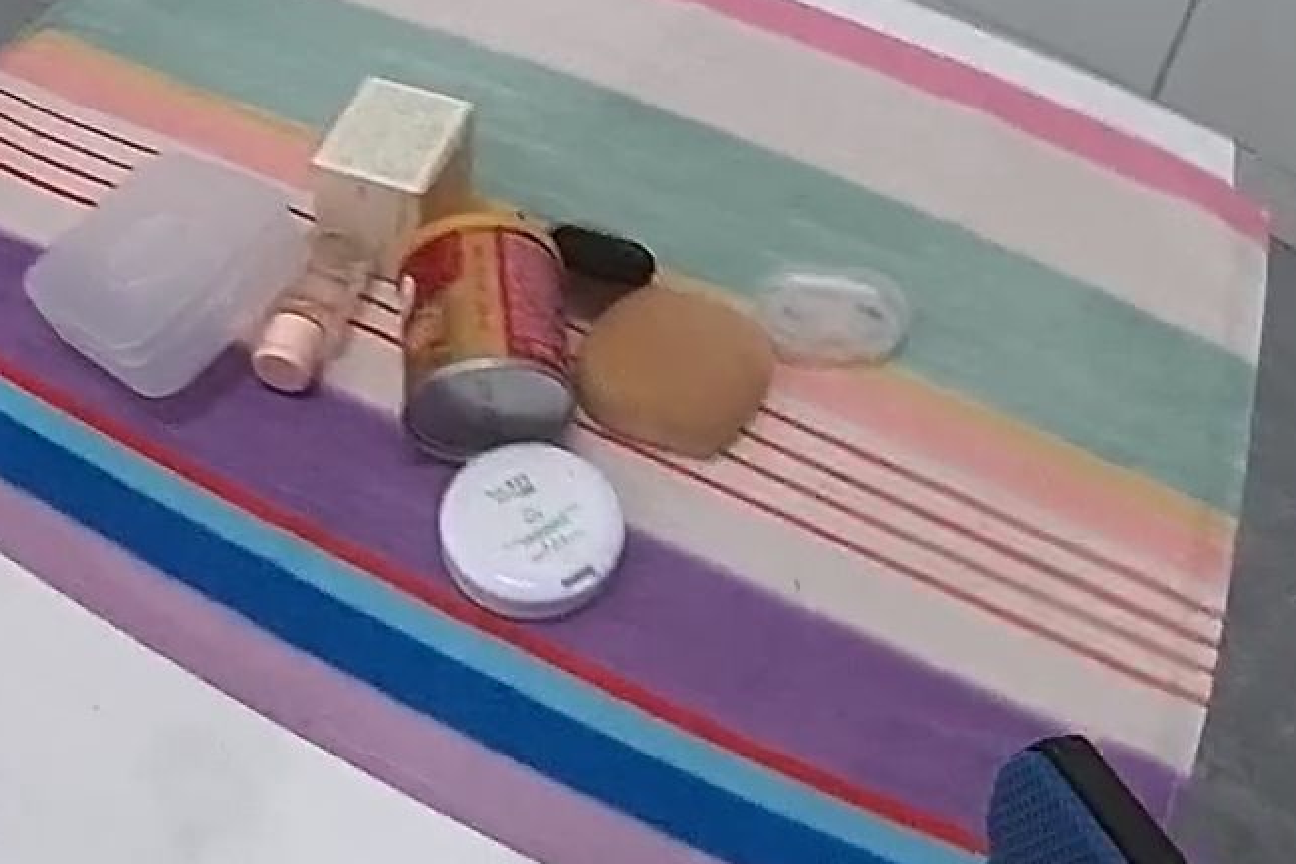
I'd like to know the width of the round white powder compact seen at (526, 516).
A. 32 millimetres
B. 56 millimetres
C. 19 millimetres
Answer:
B
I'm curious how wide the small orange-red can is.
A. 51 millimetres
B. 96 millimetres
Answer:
A
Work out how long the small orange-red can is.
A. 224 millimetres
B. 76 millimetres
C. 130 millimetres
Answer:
B
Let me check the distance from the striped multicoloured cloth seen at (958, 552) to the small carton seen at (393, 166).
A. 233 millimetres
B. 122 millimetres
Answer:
A
